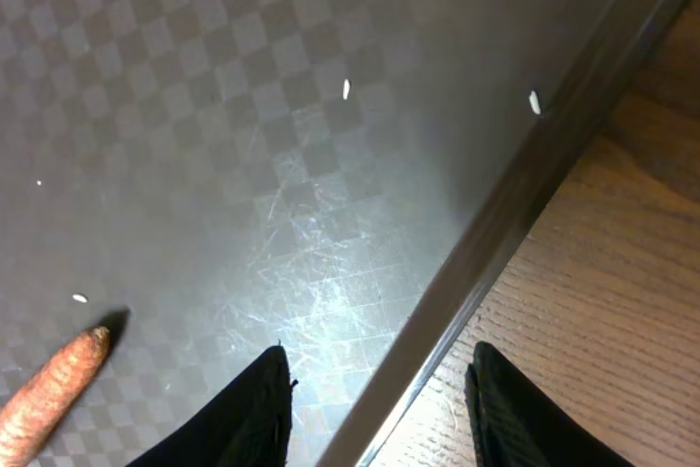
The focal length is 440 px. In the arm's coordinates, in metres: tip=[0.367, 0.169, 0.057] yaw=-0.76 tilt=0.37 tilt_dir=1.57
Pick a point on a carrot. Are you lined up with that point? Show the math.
Carrot: at (11, 440)
Going straight down, the gripper lands at: (420, 289)
Offset right in the image ≈ -0.190 m
Offset up in the image ≈ -0.089 m
Image right, in the arm's axes = (cos(yaw), sin(yaw)) = (cos(-0.76), sin(-0.76)) = (0.725, -0.689)
Image up, in the arm's axes = (-sin(yaw), cos(yaw)) = (0.689, 0.725)
Move = offset right × image right + offset up × image up = -0.190 × (0.725, -0.689) + (-0.089) × (0.689, 0.725) = (-0.199, 0.066) m
New position = tip + move = (0.367, 0.169) + (-0.199, 0.066) = (0.168, 0.235) m
Distance to move = √((-0.199)² + 0.066²) = 0.210 m
Lined up (within 0.02 m)? 0.210 ≥ 0.02, so no
